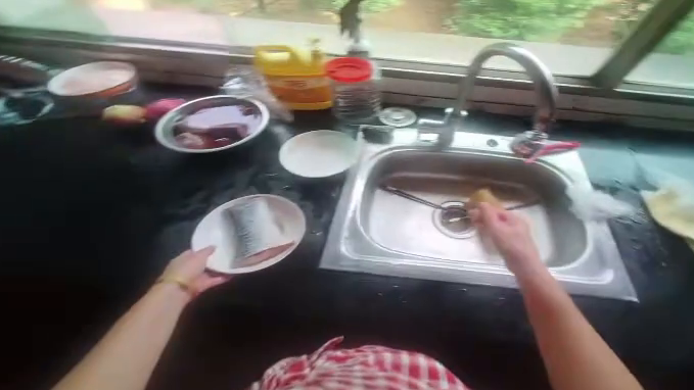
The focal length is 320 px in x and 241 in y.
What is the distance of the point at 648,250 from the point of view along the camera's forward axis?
587mm

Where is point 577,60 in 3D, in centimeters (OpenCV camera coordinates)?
(55.3, -41.3, 63.4)

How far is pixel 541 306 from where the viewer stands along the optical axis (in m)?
0.373

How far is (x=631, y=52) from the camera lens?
49.6 centimetres

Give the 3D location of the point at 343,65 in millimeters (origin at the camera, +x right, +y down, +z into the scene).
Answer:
(-11, -339, 599)

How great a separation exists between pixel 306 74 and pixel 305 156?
0.717ft

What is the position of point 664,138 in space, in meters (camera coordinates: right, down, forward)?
(0.791, -0.171, 0.689)

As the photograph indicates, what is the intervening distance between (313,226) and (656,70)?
86.4 centimetres

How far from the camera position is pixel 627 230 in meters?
0.585

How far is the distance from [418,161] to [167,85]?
70.7 centimetres

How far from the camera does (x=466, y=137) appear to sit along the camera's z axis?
2.264ft

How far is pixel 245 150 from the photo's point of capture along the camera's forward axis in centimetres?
74.3

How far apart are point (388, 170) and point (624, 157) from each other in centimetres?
54.7

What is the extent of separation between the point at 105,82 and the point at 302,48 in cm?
46.4

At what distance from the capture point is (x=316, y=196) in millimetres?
663

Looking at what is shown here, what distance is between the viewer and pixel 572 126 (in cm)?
73.5

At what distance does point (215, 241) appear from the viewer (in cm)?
58.1
